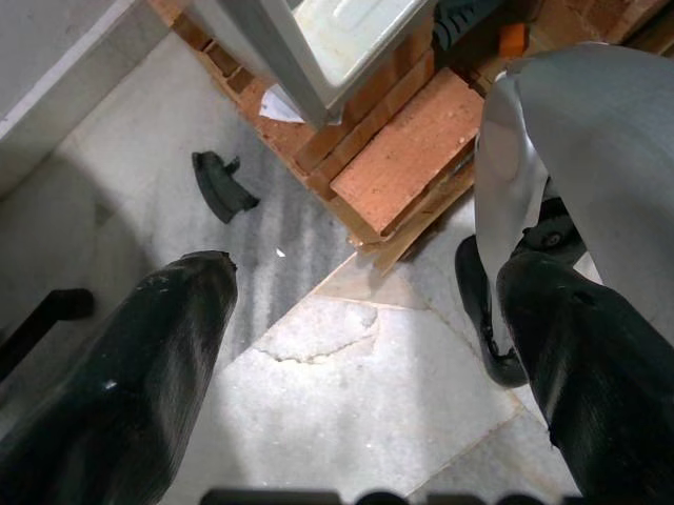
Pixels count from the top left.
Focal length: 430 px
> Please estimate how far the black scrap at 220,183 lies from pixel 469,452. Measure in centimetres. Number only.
53
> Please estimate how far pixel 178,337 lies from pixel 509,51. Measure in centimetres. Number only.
62
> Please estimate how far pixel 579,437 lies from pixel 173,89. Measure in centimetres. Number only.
78
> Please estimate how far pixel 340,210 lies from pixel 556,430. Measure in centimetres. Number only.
53
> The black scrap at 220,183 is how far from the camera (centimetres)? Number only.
67
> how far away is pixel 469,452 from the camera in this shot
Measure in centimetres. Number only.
55
